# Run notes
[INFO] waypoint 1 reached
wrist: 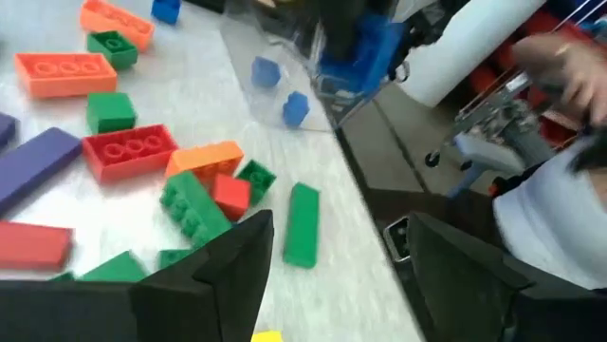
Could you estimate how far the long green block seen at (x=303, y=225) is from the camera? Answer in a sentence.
Along the camera's viewing axis, the long green block seen at (x=303, y=225) is 307 millimeters out.

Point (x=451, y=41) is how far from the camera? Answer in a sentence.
From the lens, point (x=451, y=41) is about 2402 millimeters away.

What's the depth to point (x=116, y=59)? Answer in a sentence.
The distance between the lens and point (x=116, y=59) is 306 millimeters.

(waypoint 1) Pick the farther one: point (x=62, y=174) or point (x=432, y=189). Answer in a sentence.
Between point (x=62, y=174) and point (x=432, y=189), the more distant from the lens is point (x=432, y=189).

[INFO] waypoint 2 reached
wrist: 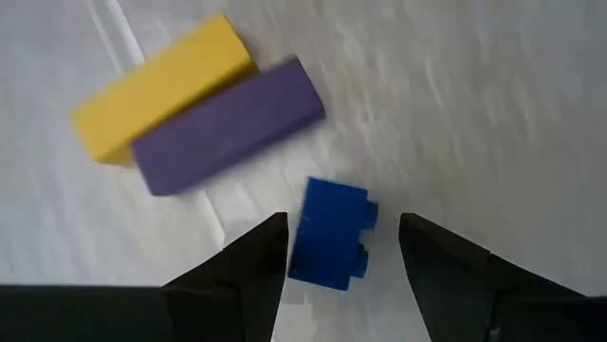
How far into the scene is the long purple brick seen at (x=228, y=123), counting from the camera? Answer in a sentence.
The long purple brick seen at (x=228, y=123) appears at a camera distance of 119 millimeters.

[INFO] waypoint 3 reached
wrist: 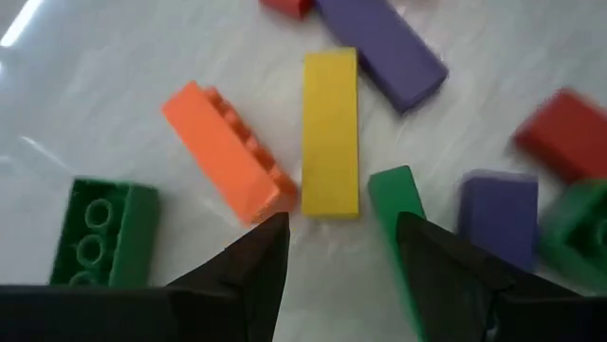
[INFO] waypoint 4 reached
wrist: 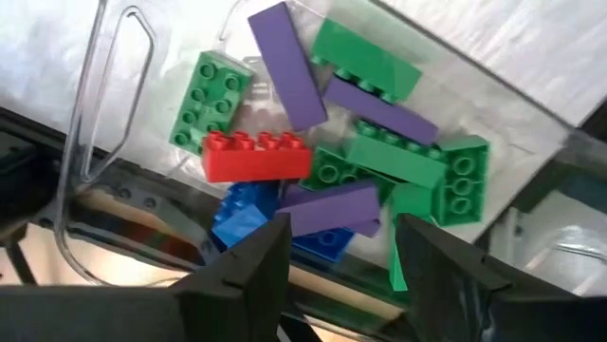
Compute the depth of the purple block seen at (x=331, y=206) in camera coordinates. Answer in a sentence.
The range from the camera to the purple block seen at (x=331, y=206) is 203 millimeters.

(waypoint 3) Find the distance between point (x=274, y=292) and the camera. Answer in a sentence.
The depth at point (x=274, y=292) is 86 millimeters.

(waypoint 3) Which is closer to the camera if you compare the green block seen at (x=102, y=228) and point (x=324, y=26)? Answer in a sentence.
Comparing the green block seen at (x=102, y=228) with point (x=324, y=26), the nearer to the camera is the green block seen at (x=102, y=228).

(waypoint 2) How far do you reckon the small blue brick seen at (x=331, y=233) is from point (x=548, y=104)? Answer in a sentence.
The actual distance between the small blue brick seen at (x=331, y=233) and point (x=548, y=104) is close to 104 millimeters.

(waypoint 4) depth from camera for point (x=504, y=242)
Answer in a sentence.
The estimated depth of point (x=504, y=242) from the camera is 255 millimeters.

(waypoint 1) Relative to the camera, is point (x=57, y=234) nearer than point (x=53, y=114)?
Yes.

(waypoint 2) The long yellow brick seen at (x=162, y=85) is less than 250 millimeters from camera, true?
Yes.

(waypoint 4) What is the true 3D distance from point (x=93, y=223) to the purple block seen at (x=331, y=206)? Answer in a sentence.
The Euclidean distance from point (x=93, y=223) to the purple block seen at (x=331, y=206) measures 190 millimeters.

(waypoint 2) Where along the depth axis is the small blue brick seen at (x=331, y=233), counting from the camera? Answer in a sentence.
The depth at the small blue brick seen at (x=331, y=233) is 97 millimeters.

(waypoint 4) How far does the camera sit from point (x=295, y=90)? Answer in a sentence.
Seen from the camera, point (x=295, y=90) lies at a depth of 192 millimeters.

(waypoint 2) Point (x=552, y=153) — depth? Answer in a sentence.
Measured from the camera, point (x=552, y=153) is 120 millimeters away.

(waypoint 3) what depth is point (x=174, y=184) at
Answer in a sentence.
In camera coordinates, point (x=174, y=184) has a depth of 159 millimeters.

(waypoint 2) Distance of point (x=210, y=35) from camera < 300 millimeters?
Yes.

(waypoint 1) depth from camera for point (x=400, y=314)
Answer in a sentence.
Point (x=400, y=314) sits 322 millimeters from the camera.

